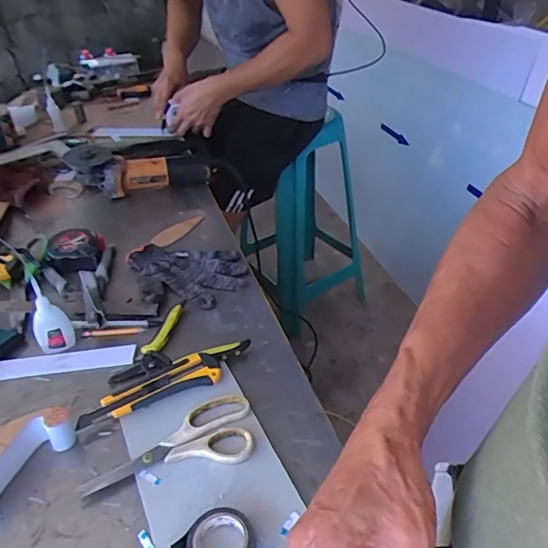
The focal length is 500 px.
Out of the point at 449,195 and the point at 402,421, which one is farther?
the point at 449,195

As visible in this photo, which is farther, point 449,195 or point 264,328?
point 449,195

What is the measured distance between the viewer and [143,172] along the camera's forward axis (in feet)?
3.23

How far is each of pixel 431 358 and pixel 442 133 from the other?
71.39 inches

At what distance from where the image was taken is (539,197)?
36.8 cm

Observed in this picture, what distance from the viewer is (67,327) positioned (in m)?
0.66

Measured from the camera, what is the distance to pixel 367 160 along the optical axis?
1.87 m

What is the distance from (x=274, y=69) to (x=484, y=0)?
3.638ft

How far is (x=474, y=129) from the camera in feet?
6.41

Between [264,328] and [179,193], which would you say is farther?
[179,193]

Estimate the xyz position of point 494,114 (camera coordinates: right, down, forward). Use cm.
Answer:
(84.4, -61.0, 192.5)

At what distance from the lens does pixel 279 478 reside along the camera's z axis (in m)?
0.50

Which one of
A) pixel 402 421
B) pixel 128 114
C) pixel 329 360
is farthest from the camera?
pixel 329 360

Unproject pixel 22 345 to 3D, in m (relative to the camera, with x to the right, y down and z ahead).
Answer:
(-0.336, 0.096, 0.671)

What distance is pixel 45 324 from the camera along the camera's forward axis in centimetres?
64.3

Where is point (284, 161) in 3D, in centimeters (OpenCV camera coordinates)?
(2.9, -31.4, 140.2)

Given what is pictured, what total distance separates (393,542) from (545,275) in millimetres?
238

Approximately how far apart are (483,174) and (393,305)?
648mm

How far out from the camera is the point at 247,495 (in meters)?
0.48

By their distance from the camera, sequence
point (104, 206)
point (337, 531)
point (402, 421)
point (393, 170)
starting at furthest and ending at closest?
point (393, 170) → point (104, 206) → point (402, 421) → point (337, 531)

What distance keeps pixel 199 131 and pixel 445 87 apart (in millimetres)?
1098

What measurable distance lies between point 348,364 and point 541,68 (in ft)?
3.36

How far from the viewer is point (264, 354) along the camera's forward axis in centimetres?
64.9
